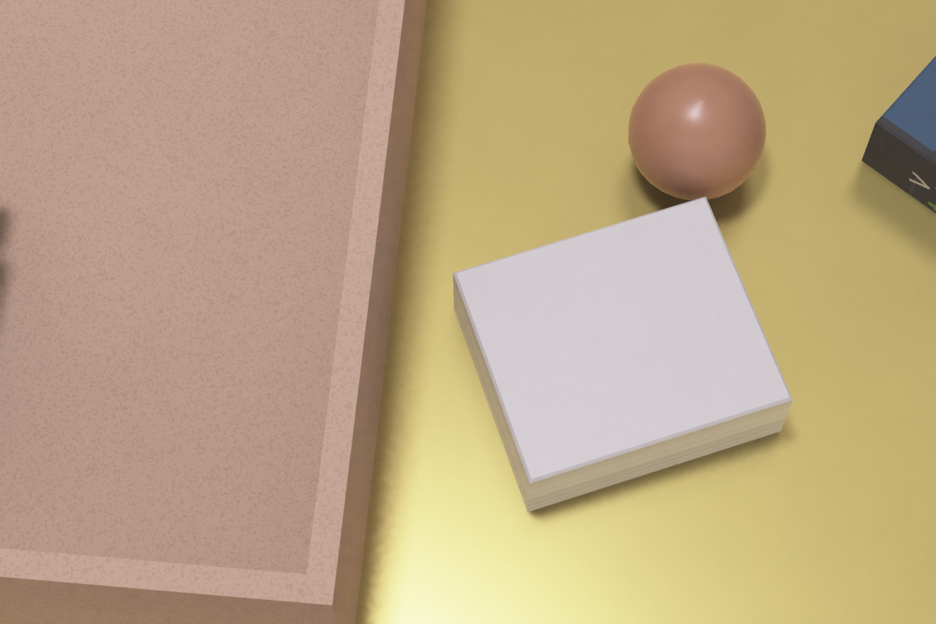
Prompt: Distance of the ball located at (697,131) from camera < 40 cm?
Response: No.

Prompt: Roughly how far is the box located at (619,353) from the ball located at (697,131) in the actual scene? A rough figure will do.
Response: My estimate is 7 cm.

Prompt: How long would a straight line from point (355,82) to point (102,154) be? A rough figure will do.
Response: Just about 9 cm.

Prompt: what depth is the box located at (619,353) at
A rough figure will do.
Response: Looks like 59 cm.

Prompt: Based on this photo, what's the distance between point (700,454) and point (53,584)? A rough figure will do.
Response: Approximately 20 cm.

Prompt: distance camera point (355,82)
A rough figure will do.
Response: 66 cm from the camera.

